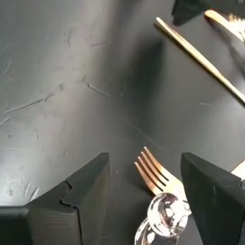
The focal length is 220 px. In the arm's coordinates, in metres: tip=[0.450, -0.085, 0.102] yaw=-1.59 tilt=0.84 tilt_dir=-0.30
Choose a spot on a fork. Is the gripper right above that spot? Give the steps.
Fork: at (152, 173)
Going straight down, the gripper lands at: (105, 193)
Error right in the image ~ 0.045 m
Error up in the image ~ 0.020 m
Image right, in the arm's axes = (cos(yaw), sin(yaw)) = (cos(-1.59), sin(-1.59)) = (-0.019, -1.000)
Image up, in the arm's axes = (-sin(yaw), cos(yaw)) = (1.000, -0.019)
Move = error right * image right + error up * image up = 0.045 * (-0.019, -1.000) + 0.020 * (1.000, -0.019) = (0.019, -0.045) m
New position = tip + move = (0.450, -0.085) + (0.019, -0.045) = (0.469, -0.130) m
Distance to move = sqrt(0.019**2 + (-0.045)**2) = 0.049 m
Lined up (within 0.02 m)? 0.049 >= 0.02, so no
